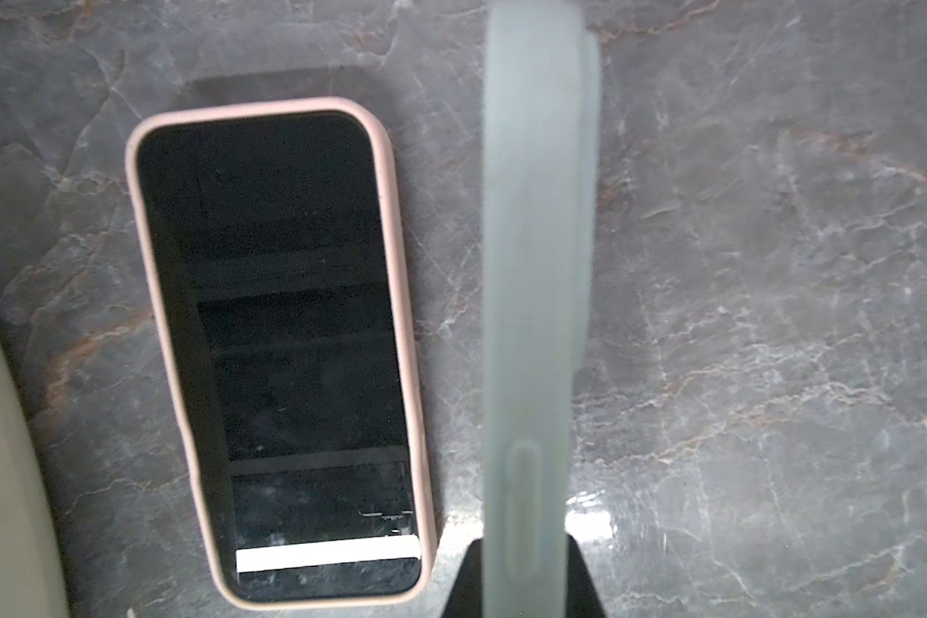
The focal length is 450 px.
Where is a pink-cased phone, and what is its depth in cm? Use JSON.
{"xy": [278, 354], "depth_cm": 14.2}
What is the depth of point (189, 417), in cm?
14.5
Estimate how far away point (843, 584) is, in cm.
15.8
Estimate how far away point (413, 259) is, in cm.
14.3
